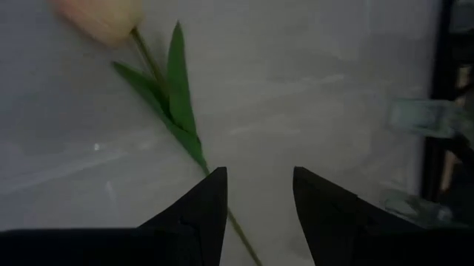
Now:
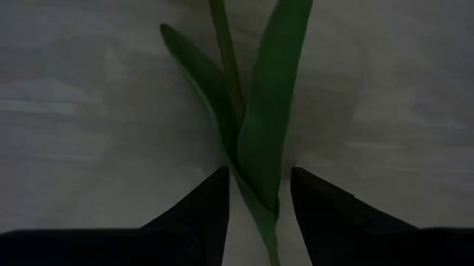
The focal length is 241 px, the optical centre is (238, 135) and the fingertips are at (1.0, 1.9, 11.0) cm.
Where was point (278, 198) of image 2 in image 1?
[197, 135]
